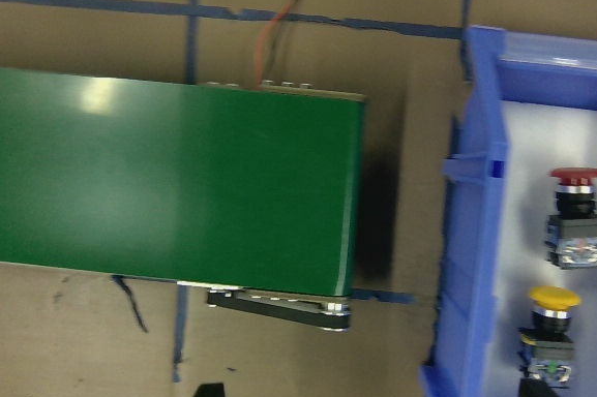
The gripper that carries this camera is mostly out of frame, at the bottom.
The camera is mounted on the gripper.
Which way should you move, and how far in each direction, so you point directly at the red cap at pixel [571, 177]?
[a] right 17.2 centimeters and up 6.6 centimeters [b] right 17.2 centimeters and down 6.6 centimeters [c] left 17.2 centimeters and down 6.6 centimeters [d] left 17.2 centimeters and up 6.6 centimeters
Answer: [a]
Forward distance along the approach axis, fingertips to the red cap at pixel [571, 177]?
[a] 22.1 centimeters [b] 74.6 centimeters [c] 40.6 centimeters
Answer: [a]
